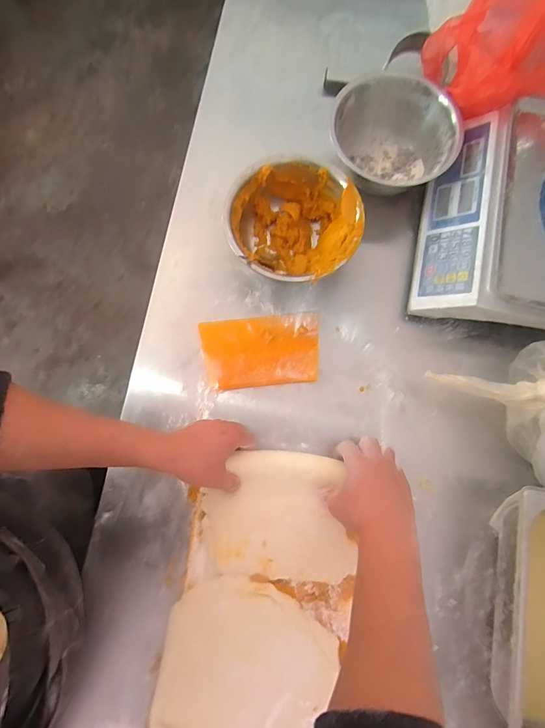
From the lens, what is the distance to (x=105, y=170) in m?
1.764

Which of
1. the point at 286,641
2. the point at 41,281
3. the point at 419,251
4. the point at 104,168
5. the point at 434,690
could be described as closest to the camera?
the point at 434,690

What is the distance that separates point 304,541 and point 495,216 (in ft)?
1.787

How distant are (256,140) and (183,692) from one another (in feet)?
2.833

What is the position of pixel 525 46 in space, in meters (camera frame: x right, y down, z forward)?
(0.380, -0.476, 0.574)

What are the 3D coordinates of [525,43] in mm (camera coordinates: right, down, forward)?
(377, -478, 570)

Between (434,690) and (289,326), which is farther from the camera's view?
(289,326)

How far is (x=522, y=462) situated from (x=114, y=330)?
1353 mm

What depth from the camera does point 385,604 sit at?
33.9cm

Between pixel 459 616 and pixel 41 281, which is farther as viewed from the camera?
pixel 41 281

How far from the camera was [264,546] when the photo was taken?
53.2 cm

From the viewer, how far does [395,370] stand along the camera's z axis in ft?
2.019

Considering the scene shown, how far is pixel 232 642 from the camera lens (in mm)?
513

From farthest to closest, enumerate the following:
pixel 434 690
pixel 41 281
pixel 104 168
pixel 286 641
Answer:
pixel 104 168
pixel 41 281
pixel 286 641
pixel 434 690

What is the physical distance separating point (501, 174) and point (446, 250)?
0.450ft

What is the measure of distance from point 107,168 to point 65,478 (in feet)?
5.274

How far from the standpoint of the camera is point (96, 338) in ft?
4.793

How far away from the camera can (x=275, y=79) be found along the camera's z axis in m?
0.718

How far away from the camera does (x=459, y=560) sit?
1.802 ft

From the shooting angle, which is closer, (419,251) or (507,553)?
(507,553)

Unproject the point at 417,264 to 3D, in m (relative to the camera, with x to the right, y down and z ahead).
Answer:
(0.234, -0.161, 0.618)

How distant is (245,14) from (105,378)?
1118mm

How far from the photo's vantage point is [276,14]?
78.1 cm
